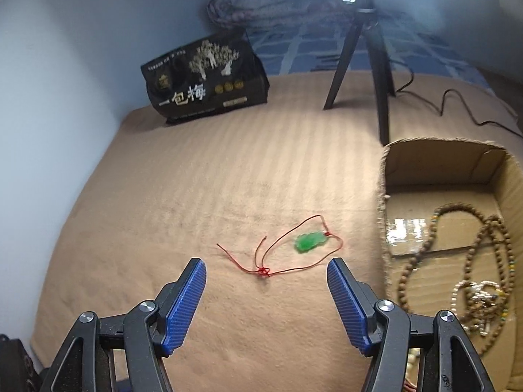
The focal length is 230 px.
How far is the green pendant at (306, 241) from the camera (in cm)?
22.3
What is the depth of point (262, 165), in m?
0.29
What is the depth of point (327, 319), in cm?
17.0
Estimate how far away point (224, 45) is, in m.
0.31
